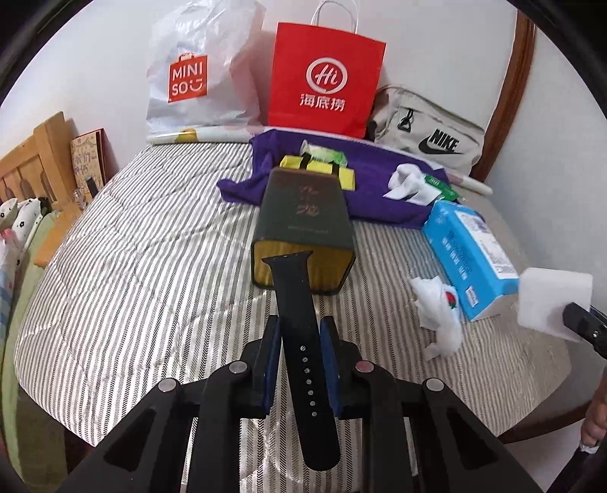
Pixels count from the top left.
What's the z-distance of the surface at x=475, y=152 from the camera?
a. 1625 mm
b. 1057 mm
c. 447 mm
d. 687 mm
c. 447 mm
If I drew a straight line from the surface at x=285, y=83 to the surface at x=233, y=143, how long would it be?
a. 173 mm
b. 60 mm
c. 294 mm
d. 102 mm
a. 173 mm
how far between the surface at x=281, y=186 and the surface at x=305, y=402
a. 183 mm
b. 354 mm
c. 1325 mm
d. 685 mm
a. 183 mm
